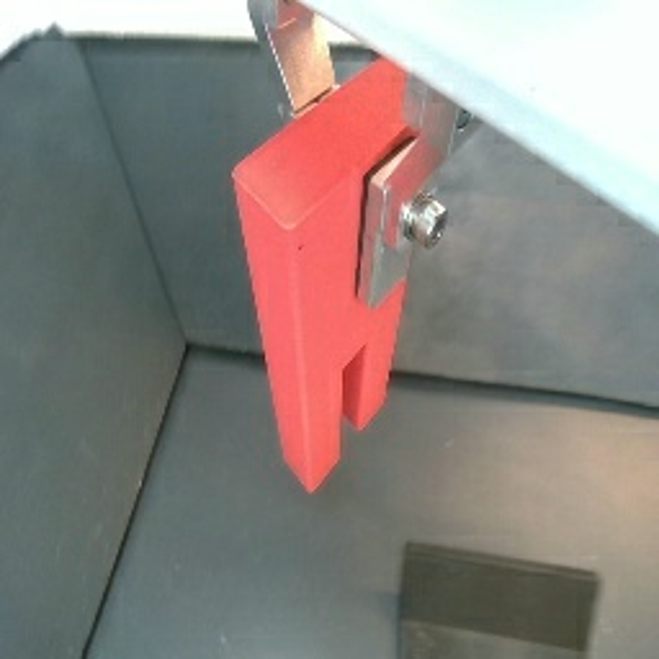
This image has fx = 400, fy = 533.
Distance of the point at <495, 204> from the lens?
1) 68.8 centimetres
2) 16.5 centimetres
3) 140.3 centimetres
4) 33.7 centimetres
4
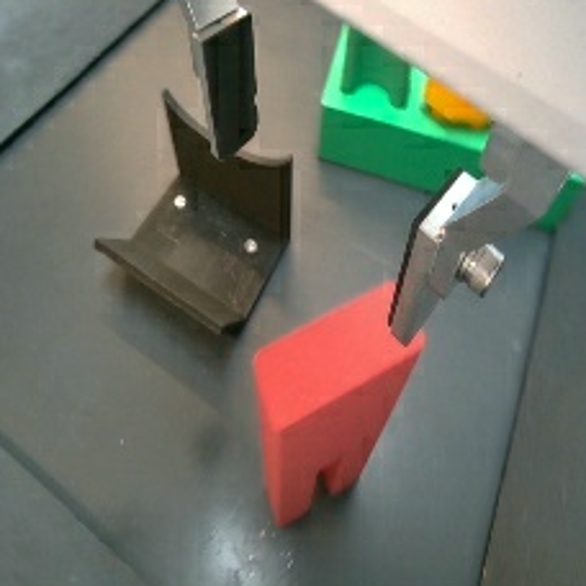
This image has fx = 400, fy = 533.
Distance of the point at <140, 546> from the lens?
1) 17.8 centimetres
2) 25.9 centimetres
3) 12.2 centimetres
2
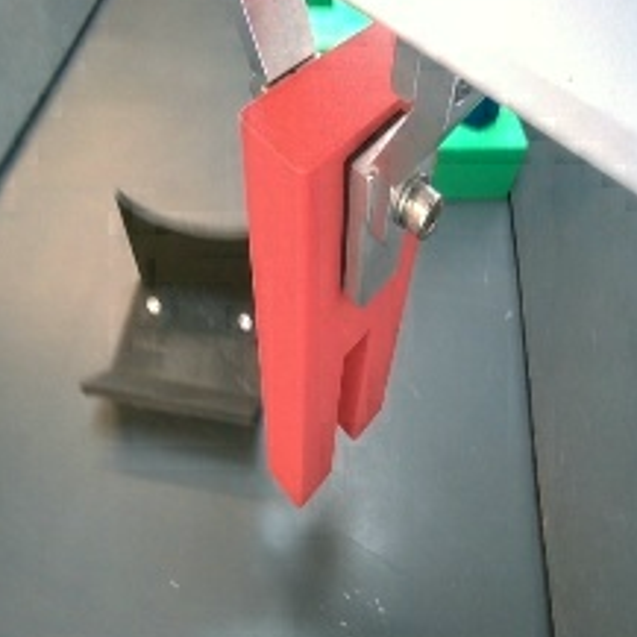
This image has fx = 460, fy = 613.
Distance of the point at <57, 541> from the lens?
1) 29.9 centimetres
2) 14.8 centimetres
1
